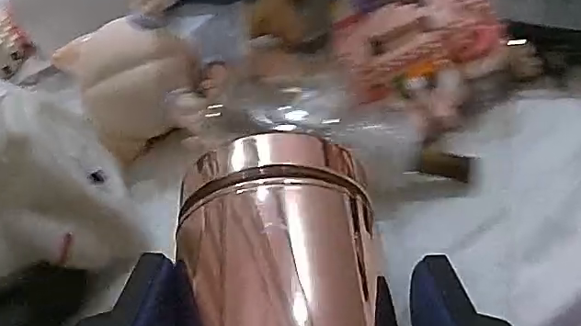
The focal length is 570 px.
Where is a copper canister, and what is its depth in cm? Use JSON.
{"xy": [284, 270], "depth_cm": 9.7}
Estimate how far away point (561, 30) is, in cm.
15.6
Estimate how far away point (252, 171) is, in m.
0.113
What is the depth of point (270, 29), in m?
0.181
